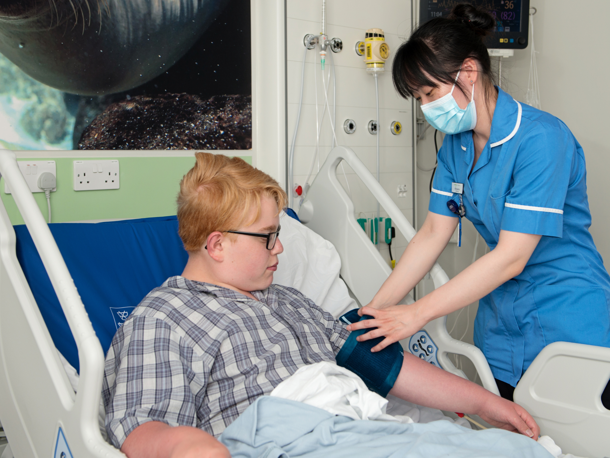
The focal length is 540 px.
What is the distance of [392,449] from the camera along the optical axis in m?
0.99

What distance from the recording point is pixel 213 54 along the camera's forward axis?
241cm

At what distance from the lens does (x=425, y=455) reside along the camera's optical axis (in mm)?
978

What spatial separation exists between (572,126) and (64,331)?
2456 mm

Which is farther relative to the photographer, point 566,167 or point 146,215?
point 146,215

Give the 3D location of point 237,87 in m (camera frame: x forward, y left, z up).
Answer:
(2.50, 0.31, 0.66)

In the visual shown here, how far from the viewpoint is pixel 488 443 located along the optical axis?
107 centimetres

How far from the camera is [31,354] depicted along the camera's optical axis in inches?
48.2

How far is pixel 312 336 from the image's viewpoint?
1.44 metres

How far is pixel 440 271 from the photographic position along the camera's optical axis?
5.78 feet

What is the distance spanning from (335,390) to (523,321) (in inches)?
28.6

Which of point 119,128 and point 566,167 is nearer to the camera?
point 566,167

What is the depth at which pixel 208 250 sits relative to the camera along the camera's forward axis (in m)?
1.37

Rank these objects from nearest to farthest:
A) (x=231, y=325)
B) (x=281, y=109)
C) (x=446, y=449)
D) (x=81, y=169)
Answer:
(x=446, y=449), (x=231, y=325), (x=81, y=169), (x=281, y=109)

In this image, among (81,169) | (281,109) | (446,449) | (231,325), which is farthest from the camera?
(281,109)

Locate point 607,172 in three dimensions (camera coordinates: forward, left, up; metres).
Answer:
(2.50, -1.42, 0.26)

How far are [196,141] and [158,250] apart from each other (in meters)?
0.70

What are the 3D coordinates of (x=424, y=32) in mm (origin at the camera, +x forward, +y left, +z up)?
(1472, -330, 542)

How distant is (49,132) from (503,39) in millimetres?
2150

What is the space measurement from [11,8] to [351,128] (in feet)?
4.98

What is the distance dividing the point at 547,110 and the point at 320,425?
2.39m

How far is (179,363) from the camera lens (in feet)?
3.66

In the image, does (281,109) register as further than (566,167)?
Yes
